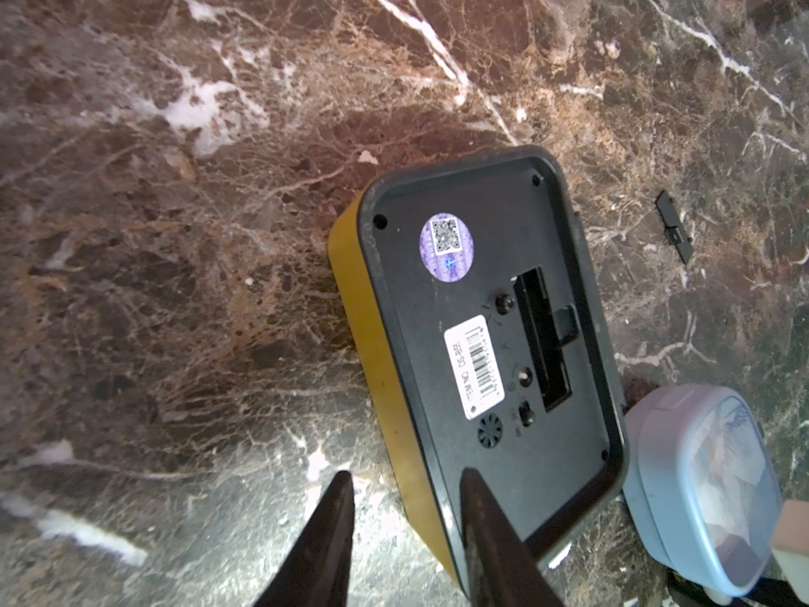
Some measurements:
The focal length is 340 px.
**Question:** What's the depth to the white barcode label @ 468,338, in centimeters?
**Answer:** 12.5

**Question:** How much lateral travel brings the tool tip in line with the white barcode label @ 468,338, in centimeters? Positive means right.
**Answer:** +2.4

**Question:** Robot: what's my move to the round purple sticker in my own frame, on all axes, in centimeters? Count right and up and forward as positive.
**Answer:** [+1.5, +4.9, +5.6]

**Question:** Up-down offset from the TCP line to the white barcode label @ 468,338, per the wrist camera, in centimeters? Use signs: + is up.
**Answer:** +1.8

